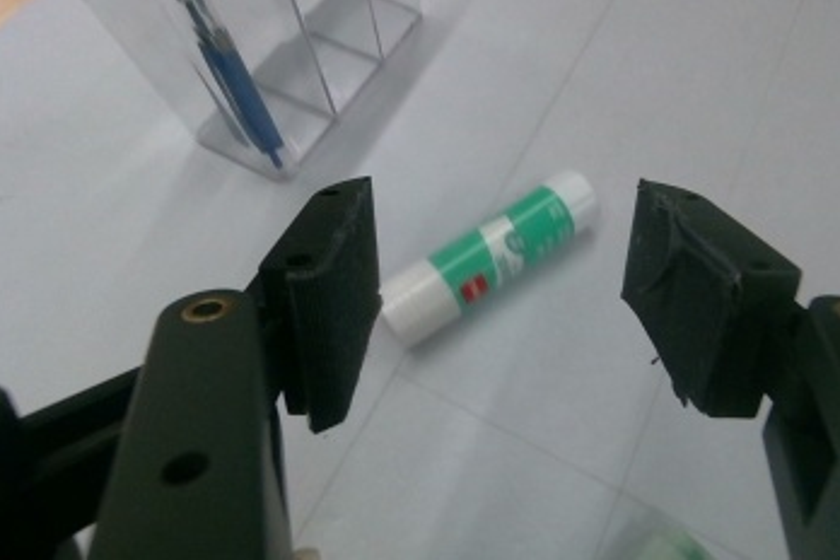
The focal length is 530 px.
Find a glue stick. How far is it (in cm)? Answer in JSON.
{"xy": [493, 257], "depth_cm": 19.8}
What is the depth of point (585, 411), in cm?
19.5
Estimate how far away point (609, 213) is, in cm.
23.0
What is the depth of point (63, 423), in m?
0.068
